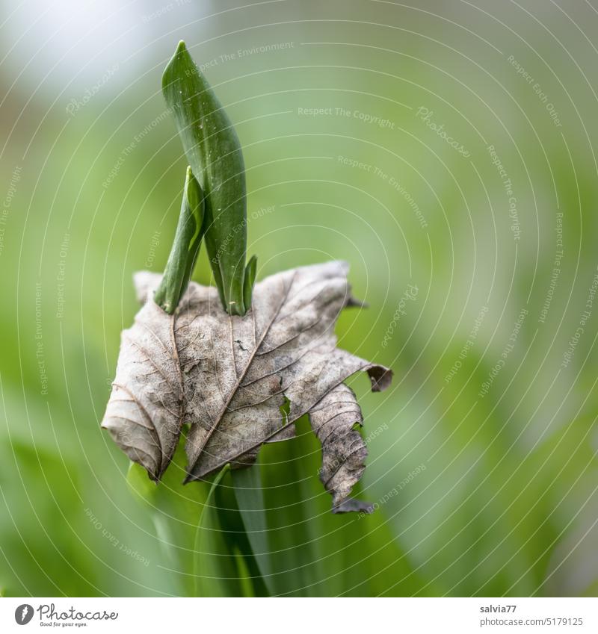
depth to the withered leaf at column 243, row 378: 199 millimetres
distance from camera to the point at column 66, row 458: 244 millimetres
more distant: the point at column 199, row 489 or the point at column 407, row 437: The point at column 407, row 437
range to the young green sprout at column 214, row 175: 192 millimetres
